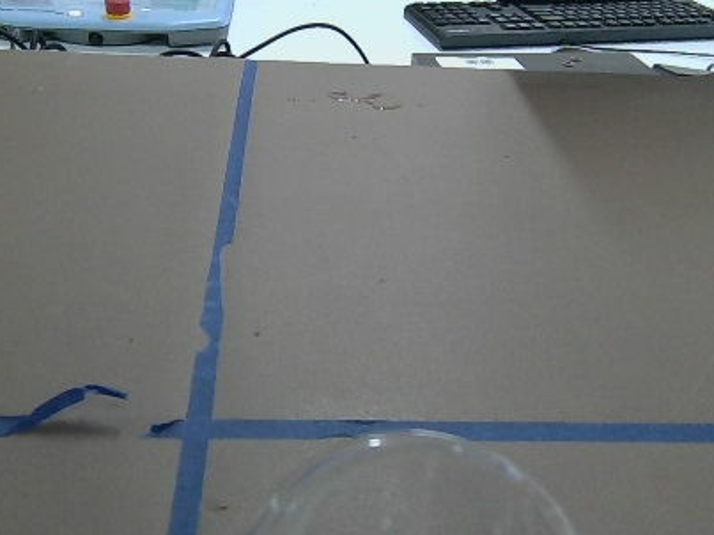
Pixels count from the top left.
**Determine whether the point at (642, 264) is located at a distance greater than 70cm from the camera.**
nope

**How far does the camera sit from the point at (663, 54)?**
~103.3cm

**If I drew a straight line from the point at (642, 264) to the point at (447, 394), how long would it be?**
~15.8cm

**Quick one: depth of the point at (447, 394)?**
~34.4cm

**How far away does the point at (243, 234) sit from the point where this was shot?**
~43.3cm

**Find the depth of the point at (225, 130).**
~53.8cm

